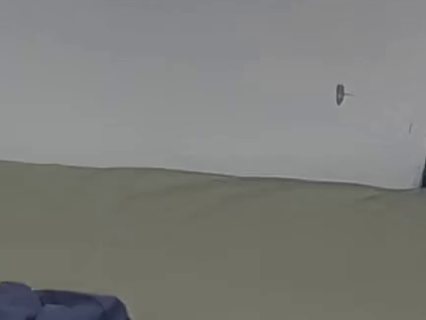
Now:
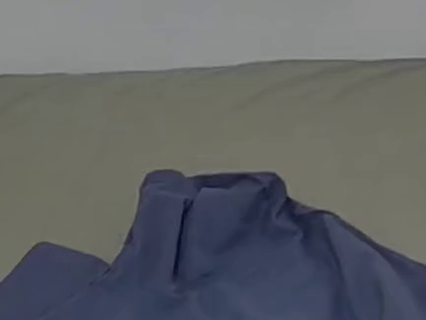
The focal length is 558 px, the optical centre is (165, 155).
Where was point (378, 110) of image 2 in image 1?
[232, 231]
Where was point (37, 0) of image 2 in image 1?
out of view
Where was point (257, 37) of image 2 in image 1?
[127, 142]
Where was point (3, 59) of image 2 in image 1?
out of view
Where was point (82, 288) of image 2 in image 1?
out of view
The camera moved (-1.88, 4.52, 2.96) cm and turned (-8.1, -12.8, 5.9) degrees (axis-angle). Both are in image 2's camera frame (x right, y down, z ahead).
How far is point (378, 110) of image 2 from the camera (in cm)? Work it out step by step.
Match in image 1: (232, 231)
Lens distortion: too large to triangulate
Depth ≈ 79.6 cm
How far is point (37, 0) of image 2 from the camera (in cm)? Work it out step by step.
Match in image 1: out of view, so can't triangulate
Depth ≈ 125.6 cm
